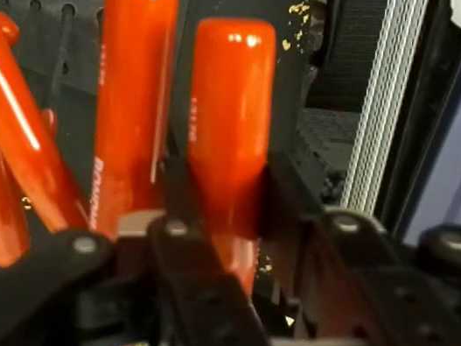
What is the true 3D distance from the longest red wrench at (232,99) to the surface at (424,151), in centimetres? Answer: It's about 26.3 cm.
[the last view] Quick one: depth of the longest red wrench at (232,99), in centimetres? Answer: Its depth is about 15.6 cm.
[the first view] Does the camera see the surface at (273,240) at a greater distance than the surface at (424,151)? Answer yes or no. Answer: No.
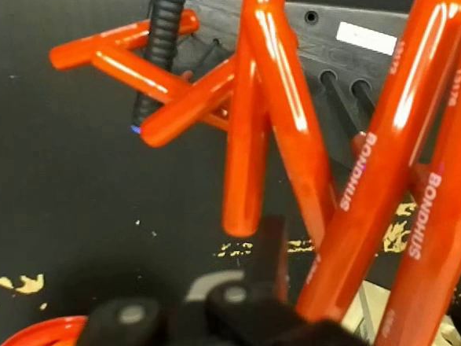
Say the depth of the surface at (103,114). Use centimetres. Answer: That's 48.6 cm.
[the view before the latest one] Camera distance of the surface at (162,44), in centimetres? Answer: It's 16.4 cm away.
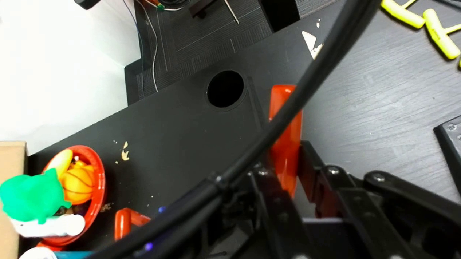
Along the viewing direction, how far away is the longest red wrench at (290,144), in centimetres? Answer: 15.8 cm, roughly.
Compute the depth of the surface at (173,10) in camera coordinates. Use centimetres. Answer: It's roughly 164.0 cm from the lens.
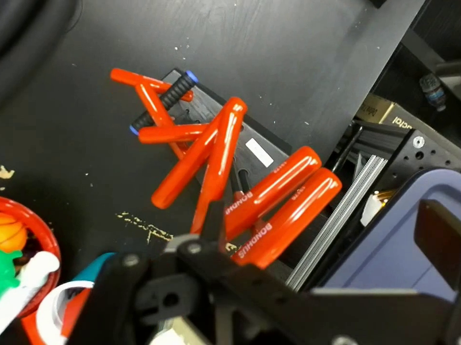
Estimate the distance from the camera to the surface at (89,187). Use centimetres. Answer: It's about 52.1 cm away.
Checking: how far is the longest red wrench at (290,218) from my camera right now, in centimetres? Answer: It's 20.9 cm away.
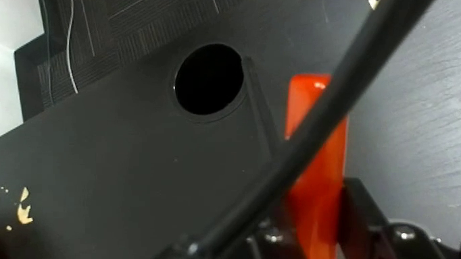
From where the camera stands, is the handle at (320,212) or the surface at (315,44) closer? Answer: The closer one is the handle at (320,212).
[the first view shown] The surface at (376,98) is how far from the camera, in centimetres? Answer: About 45.0 cm.
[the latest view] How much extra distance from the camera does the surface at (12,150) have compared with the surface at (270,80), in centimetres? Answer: Depth difference is 9.4 cm.
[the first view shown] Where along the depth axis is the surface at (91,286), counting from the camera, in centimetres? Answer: Maybe 11.3 cm.
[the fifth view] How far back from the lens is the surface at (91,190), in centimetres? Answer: That's 48.1 cm.
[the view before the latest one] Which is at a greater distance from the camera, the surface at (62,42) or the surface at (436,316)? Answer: The surface at (62,42) sits farther back.
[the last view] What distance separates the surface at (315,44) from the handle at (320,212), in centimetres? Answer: About 29.9 cm apart.
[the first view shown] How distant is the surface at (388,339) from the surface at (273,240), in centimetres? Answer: About 6.4 cm apart.
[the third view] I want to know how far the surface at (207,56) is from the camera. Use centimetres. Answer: It's 144.6 cm away.
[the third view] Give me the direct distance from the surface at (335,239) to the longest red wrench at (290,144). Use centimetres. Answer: They're about 7.7 cm apart.
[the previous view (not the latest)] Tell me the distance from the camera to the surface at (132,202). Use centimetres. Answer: The depth is 52.7 cm.
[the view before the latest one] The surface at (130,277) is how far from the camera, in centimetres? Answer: I'd say 10.2 cm.
